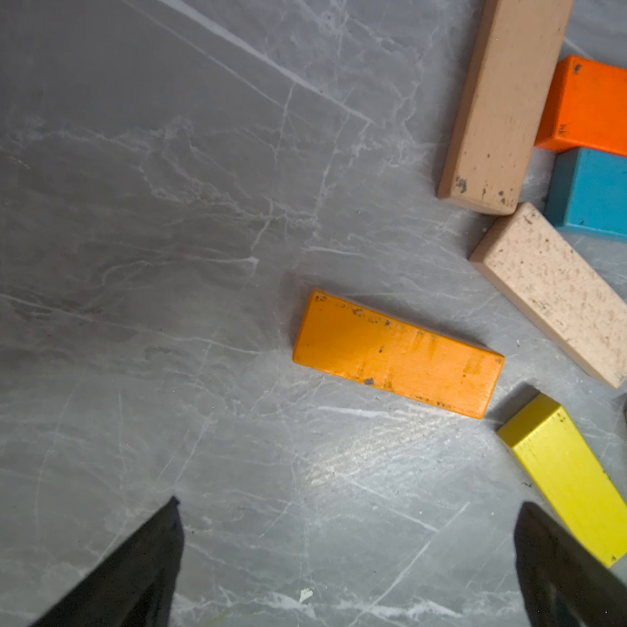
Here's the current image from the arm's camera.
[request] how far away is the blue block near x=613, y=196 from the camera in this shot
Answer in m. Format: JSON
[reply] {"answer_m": 0.148}
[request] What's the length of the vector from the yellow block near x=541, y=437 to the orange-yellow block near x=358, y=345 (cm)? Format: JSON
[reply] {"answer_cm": 9.4}
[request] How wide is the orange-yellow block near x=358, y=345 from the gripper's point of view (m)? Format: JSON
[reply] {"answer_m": 0.027}
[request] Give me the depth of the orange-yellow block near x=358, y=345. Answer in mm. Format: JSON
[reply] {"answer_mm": 144}
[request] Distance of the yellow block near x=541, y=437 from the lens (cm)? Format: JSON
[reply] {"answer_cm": 16.3}
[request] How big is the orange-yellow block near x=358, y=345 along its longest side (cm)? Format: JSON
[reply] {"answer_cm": 8.5}
